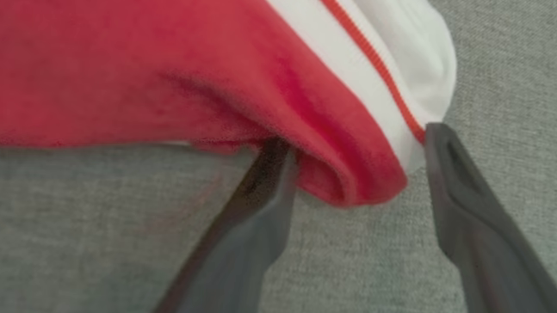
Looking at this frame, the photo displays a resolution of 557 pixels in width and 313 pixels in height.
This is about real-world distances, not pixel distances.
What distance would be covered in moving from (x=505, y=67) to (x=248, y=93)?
9.4 centimetres

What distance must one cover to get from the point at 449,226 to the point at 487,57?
0.078 m

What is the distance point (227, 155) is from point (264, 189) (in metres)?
0.023

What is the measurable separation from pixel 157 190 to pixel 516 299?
0.080m

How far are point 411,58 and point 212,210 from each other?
0.218ft

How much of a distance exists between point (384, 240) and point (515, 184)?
0.163ft

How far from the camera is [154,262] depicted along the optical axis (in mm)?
107

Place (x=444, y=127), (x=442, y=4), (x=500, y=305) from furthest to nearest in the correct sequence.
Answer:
(x=442, y=4)
(x=444, y=127)
(x=500, y=305)

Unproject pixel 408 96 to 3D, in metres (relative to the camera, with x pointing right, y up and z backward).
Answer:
(0.036, 0.016, -0.112)

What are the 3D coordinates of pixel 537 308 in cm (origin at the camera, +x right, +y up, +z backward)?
(3.9, -2.3, -6.2)

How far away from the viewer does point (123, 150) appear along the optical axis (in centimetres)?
10.6

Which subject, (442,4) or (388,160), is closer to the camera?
(388,160)

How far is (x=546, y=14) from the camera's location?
0.462 ft

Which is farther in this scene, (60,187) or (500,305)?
(60,187)

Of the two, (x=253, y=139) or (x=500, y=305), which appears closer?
(x=500, y=305)

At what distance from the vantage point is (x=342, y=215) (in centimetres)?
11.7

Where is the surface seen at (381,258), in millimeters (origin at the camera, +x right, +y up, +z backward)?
(29, -28, -119)

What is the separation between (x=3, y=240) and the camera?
0.332ft

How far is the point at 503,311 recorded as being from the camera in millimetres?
64

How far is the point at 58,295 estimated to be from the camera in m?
0.104

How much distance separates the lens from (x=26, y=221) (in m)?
0.102

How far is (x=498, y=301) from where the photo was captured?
2.59 inches

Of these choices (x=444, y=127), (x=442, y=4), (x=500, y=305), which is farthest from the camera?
(x=442, y=4)
